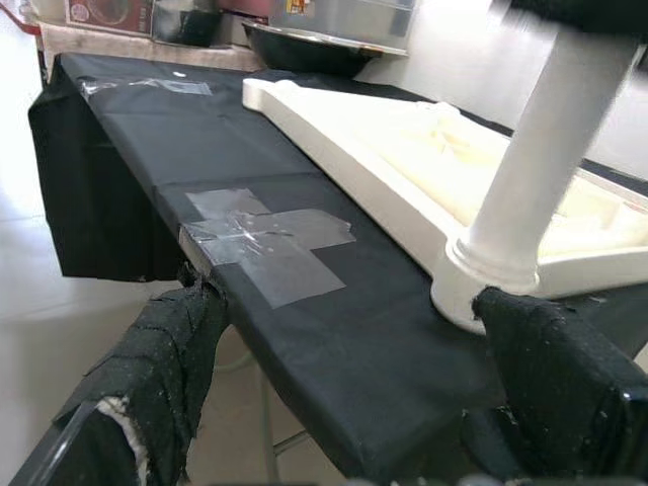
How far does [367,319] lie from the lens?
0.223 meters

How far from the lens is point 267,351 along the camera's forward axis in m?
0.199

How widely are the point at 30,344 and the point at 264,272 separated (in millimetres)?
933

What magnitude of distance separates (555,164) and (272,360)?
0.167 metres

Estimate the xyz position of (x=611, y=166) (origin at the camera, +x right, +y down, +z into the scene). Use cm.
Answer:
(51.6, -14.4, 75.0)

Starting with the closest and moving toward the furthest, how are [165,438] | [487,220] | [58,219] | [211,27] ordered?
[165,438] < [487,220] < [58,219] < [211,27]

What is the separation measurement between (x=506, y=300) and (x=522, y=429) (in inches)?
1.07

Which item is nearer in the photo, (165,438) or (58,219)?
(165,438)

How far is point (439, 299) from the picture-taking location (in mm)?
241

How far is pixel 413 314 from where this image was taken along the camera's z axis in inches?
9.24

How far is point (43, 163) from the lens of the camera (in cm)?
71.5

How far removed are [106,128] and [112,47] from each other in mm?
621

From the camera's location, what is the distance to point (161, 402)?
0.070 meters

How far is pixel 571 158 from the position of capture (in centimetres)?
20.0

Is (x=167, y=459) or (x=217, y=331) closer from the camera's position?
(x=167, y=459)

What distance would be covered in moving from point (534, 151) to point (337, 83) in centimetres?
74.2

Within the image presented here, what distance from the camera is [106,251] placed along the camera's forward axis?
858 millimetres

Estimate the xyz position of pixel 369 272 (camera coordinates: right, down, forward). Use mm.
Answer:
(26, 18, 265)

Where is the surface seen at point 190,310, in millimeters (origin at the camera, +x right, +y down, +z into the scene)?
(-29, 14, 86)

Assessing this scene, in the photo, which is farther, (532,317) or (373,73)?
(373,73)

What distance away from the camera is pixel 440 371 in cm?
20.0

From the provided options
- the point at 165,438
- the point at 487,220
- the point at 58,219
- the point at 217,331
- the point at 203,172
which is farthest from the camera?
the point at 58,219

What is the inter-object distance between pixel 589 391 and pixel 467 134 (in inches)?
20.81
